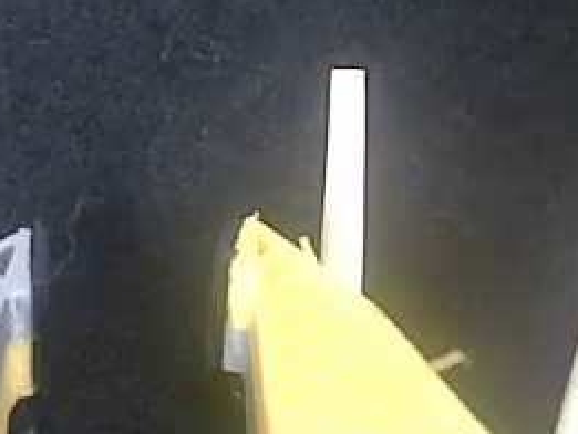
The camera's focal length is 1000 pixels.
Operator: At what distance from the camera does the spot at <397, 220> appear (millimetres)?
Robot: 145 mm.
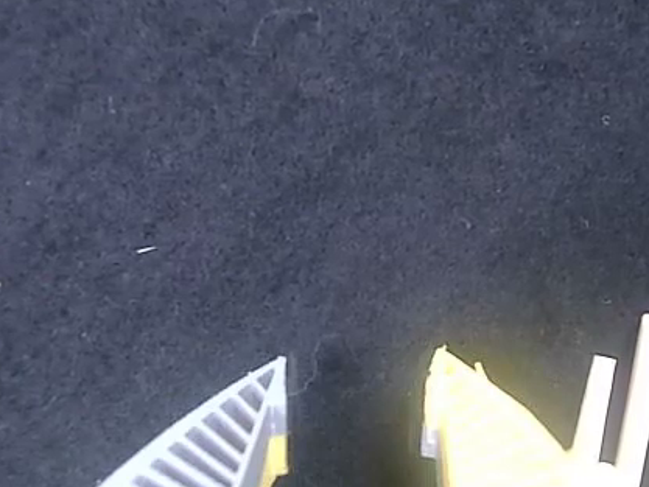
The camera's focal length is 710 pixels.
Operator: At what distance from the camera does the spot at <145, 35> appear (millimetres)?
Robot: 134 mm.
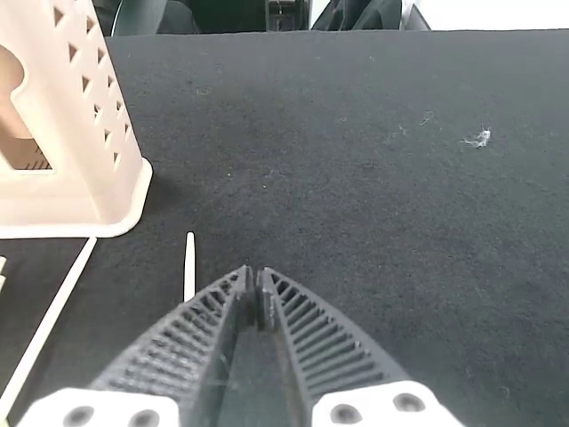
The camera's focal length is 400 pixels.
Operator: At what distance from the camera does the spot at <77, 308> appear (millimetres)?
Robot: 215 mm.
